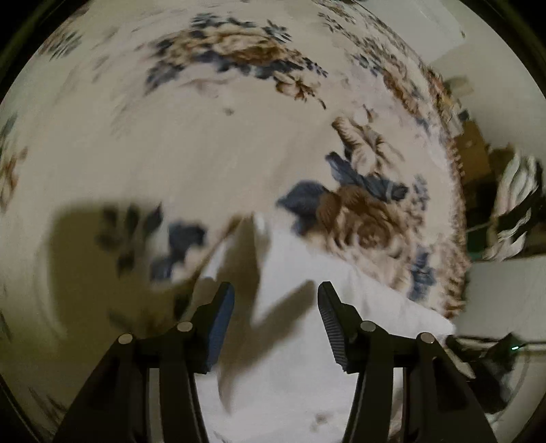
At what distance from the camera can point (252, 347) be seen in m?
0.137

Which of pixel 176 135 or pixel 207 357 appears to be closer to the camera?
pixel 207 357

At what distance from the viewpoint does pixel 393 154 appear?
10.01 inches

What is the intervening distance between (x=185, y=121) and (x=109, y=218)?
3.76 inches

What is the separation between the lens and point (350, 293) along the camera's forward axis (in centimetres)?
16.6

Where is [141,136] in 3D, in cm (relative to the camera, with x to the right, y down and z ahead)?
(-10.4, -7.4, 12.7)

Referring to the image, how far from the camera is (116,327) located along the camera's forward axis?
10.7 centimetres

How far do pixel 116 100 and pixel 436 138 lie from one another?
0.634m

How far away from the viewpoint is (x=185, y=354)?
62 mm

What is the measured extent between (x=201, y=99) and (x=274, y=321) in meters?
0.192

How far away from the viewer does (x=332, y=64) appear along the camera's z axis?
0.755 ft

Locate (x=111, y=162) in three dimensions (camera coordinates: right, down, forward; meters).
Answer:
(-0.123, -0.052, 0.116)

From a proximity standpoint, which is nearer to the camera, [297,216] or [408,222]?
[297,216]

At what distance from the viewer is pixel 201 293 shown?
13.3cm

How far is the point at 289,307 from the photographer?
149mm

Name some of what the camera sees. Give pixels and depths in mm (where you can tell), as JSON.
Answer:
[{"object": "smooth white garment", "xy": [300, 273], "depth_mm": 156}, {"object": "cream floral bedspread", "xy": [205, 136], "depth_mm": 148}, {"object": "striped black-and-white fabric", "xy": [515, 208]}]

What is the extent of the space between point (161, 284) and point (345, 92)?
305mm

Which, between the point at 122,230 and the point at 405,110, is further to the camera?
the point at 405,110
